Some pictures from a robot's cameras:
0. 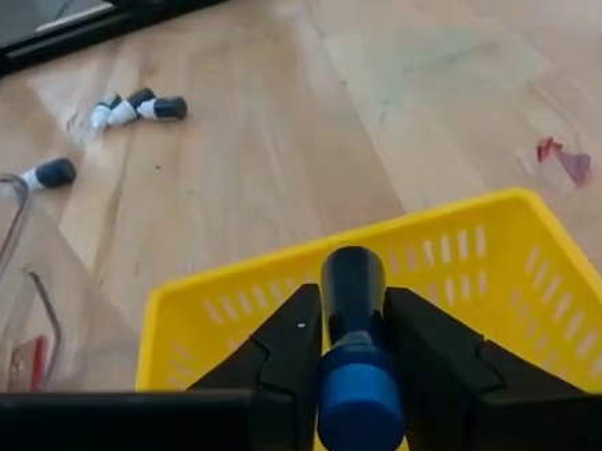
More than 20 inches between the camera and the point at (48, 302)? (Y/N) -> N
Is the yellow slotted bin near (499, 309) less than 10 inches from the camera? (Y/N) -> Y
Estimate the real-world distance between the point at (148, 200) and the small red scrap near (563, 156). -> 10.6 inches
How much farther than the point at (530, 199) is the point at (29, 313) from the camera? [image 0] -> 4.5 inches
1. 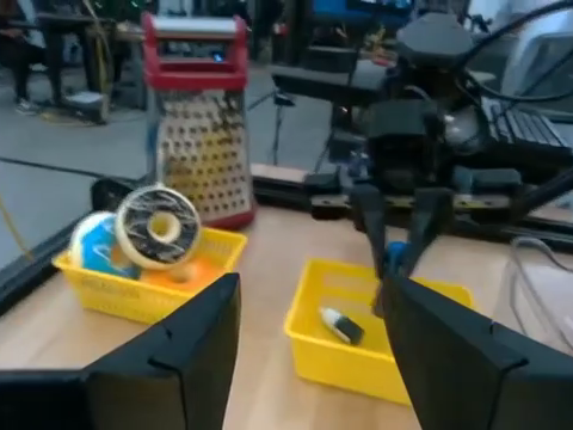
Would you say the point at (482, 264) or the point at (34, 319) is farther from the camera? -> the point at (482, 264)
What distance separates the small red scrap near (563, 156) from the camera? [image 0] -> 9.6 inches
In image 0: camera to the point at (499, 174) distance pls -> 9.7 inches
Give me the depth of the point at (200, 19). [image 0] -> 22.0 inches
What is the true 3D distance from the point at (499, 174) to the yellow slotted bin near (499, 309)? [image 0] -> 3.6 inches
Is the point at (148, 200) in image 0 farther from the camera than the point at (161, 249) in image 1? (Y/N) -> N
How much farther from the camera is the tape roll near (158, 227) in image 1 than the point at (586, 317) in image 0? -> 9.5 inches
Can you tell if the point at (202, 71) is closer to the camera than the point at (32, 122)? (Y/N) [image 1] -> Y
